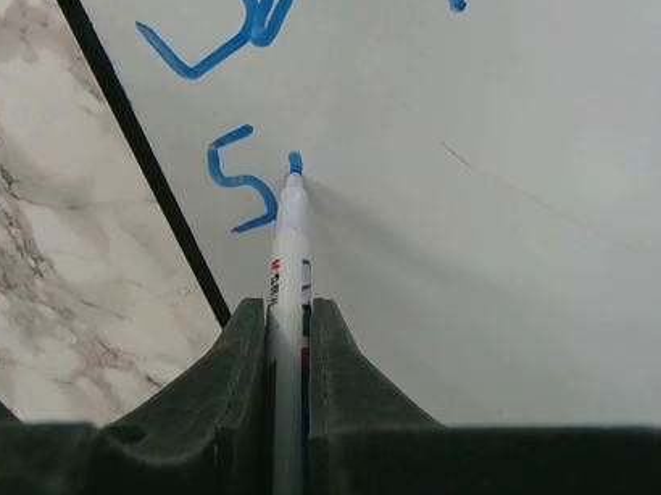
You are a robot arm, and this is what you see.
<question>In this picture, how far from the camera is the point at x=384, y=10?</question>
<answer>About 0.155 meters from the camera.</answer>
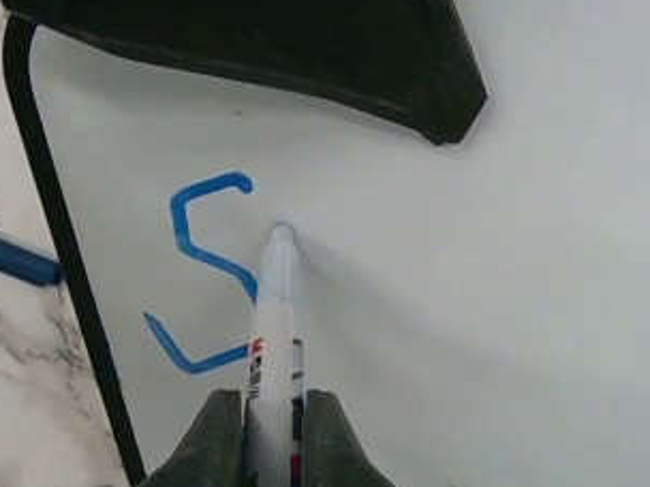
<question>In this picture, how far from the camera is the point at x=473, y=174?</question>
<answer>About 0.173 meters from the camera.</answer>
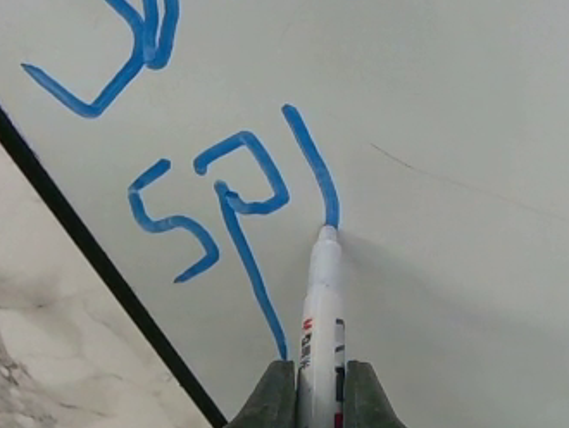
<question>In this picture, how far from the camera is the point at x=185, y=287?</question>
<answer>About 0.201 meters from the camera.</answer>
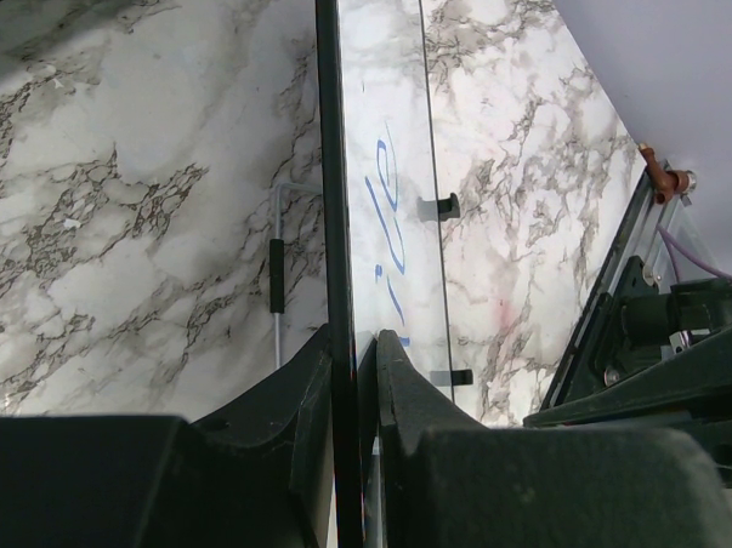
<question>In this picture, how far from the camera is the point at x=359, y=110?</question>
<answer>About 0.146 meters from the camera.</answer>
